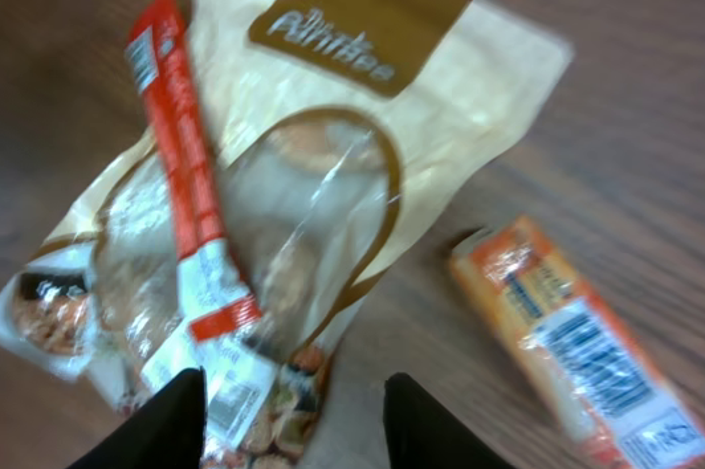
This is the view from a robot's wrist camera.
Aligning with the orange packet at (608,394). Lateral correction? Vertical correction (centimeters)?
right by 7.9 centimetres; down by 1.1 centimetres
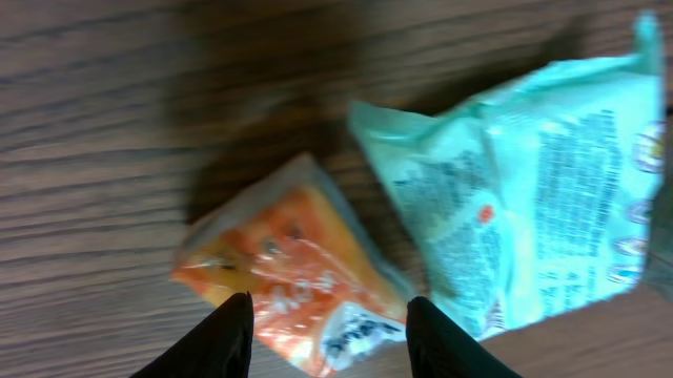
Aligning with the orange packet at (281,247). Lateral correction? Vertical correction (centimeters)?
left by 1.5 centimetres; up by 1.3 centimetres
